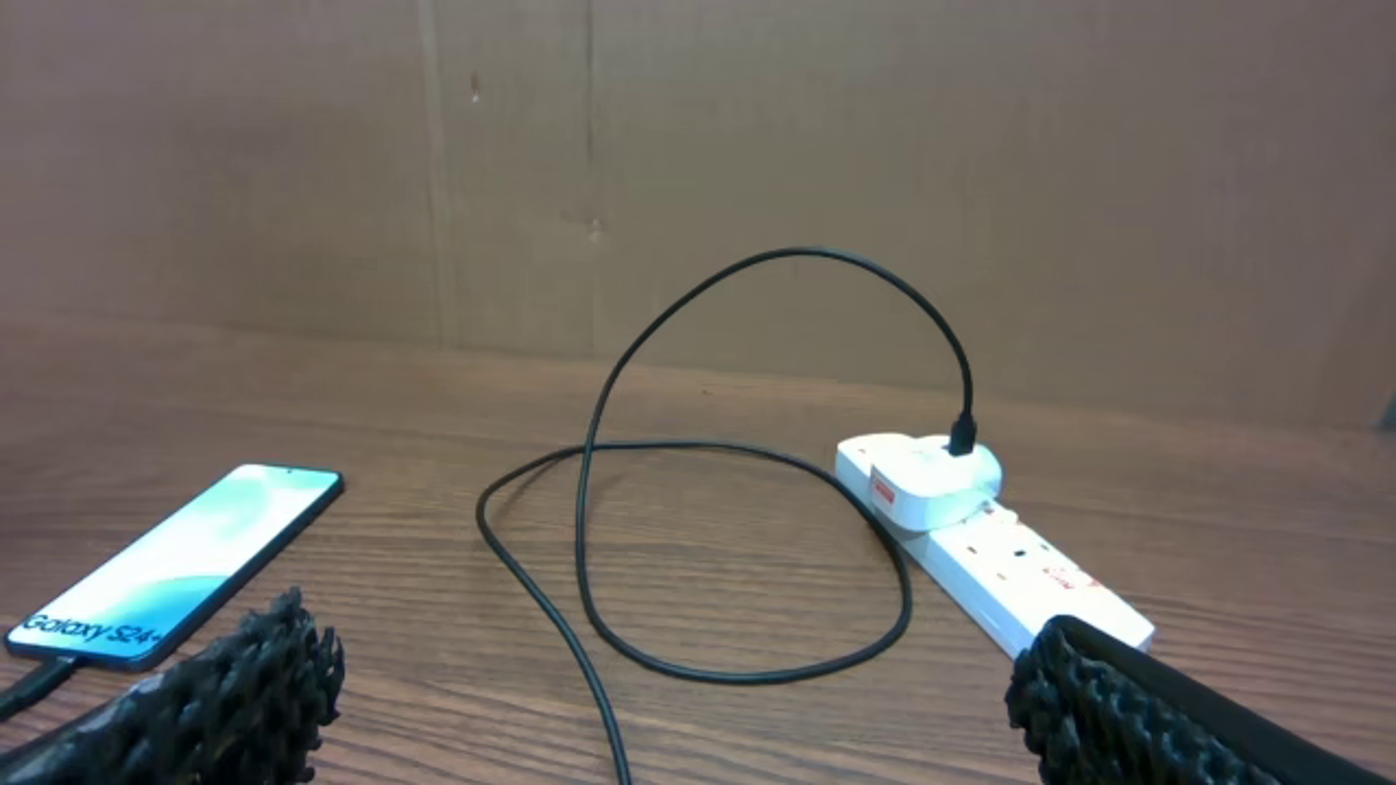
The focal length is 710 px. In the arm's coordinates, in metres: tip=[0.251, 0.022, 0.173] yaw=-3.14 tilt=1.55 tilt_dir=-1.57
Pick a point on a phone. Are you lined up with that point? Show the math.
Phone: pixel (134, 609)
Going straight down, the gripper lands: below the picture
Error right in the picture: about -0.267 m
Error up in the picture: about 0.186 m
Picture right, in the arm's axes = (cos(yaw), sin(yaw)) = (cos(-3.14), sin(-3.14)) = (-1.000, -0.002)
Picture up, in the arm's axes = (-sin(yaw), cos(yaw)) = (0.002, -1.000)
Move = error right * picture right + error up * picture up = -0.267 * (-1.000, -0.002) + 0.186 * (0.002, -1.000) = (0.267, -0.185) m
Target = tip + move = (0.251, 0.022) + (0.267, -0.185) = (0.518, -0.163) m
Distance to move = sqrt(0.267^2 + (-0.185)^2) = 0.325 m
Lined up (within 0.02 m)? 0.325 >= 0.02, so no
